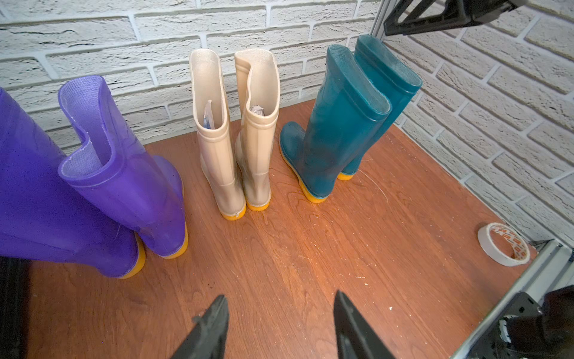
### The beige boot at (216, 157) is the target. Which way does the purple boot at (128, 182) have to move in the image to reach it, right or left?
right

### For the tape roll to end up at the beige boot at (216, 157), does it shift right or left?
left

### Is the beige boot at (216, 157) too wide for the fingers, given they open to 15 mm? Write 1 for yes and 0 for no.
1

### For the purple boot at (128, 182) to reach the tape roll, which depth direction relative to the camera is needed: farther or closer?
farther

